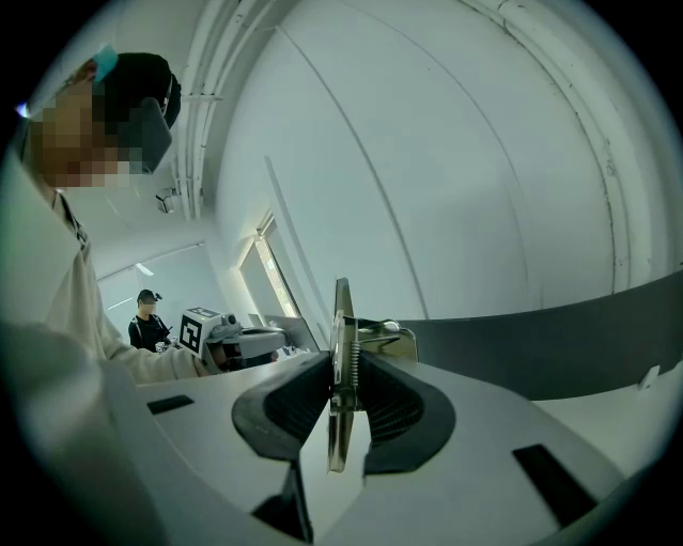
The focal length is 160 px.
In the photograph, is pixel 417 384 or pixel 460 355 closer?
pixel 417 384

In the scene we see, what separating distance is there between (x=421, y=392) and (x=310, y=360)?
64 millimetres

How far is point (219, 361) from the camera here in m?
0.203

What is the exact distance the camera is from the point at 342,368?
96 millimetres

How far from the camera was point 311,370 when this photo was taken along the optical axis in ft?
0.264

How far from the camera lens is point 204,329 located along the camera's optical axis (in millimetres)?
205

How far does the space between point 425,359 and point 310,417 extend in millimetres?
412

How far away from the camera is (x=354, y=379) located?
0.095 m

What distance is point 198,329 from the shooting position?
0.657ft

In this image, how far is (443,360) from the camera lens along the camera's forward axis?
1.116 ft

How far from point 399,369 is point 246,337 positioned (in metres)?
0.244

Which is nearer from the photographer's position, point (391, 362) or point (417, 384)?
point (417, 384)

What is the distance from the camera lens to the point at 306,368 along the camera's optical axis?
79 millimetres

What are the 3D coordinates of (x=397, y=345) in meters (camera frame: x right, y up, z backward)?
(0.040, -0.052, -0.107)

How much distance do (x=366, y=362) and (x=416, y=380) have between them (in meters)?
0.036

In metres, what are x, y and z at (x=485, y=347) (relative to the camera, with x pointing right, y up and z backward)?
(0.311, -0.164, -0.261)
